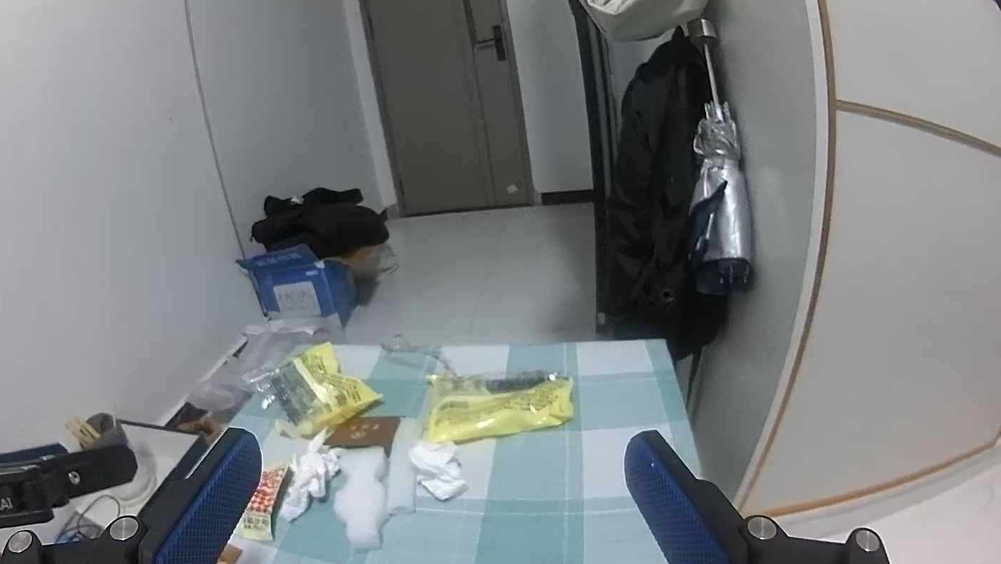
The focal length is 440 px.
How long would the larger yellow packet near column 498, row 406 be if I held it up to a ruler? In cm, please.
12.9
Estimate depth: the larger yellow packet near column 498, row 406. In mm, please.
357
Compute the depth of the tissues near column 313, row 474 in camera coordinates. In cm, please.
31.1
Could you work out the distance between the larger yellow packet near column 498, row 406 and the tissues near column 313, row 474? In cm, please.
16.0
